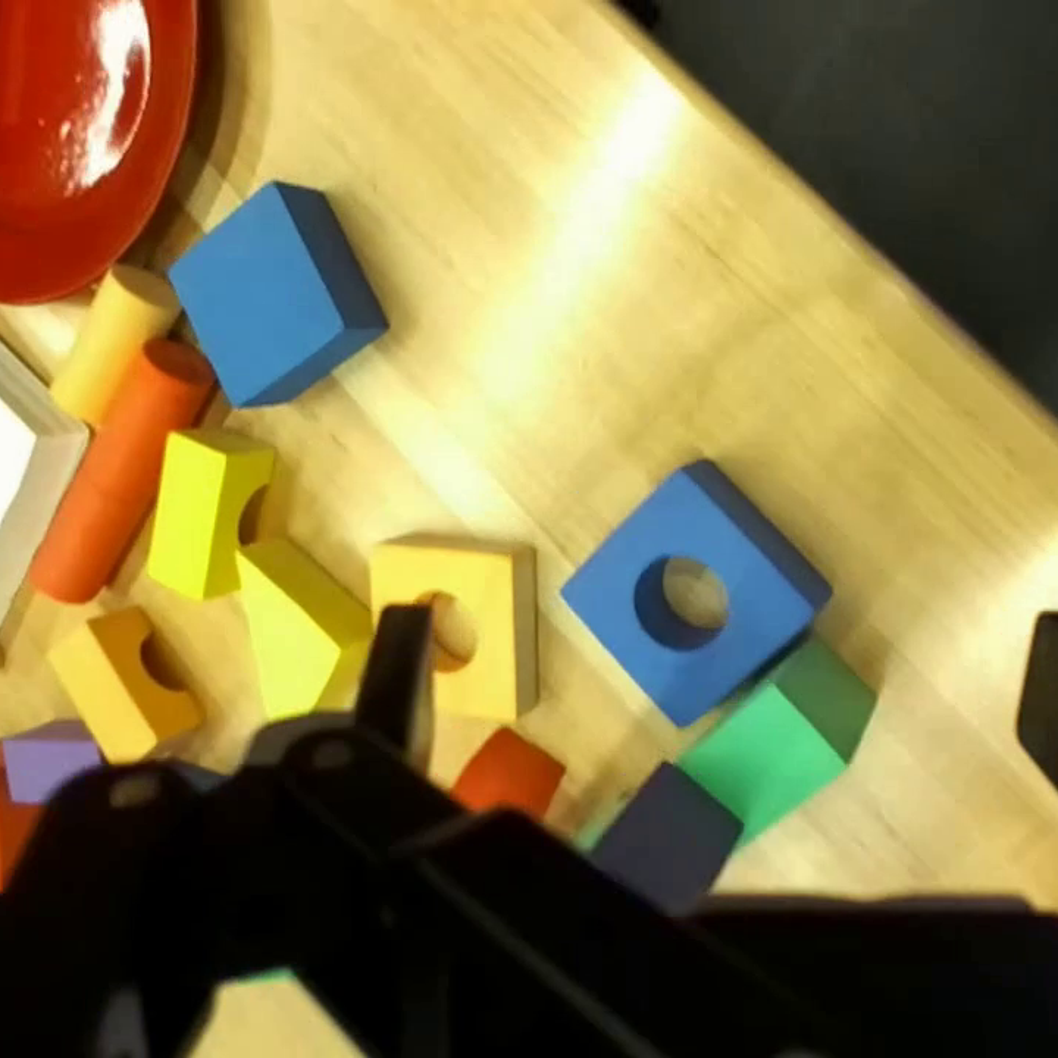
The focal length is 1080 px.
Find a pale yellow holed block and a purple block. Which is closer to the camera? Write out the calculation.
Pale yellow holed block: pixel (490, 609), depth ≈ 47.6 cm
Purple block: pixel (670, 836), depth ≈ 37.4 cm
Compare the depths: 37.4 < 47.6
Answer: purple block
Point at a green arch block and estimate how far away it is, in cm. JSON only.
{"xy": [773, 748], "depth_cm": 37.5}
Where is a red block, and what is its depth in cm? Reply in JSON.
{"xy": [509, 770], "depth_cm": 49.4}
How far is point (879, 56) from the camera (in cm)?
132.5
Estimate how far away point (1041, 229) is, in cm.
128.0
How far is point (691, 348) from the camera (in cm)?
44.7
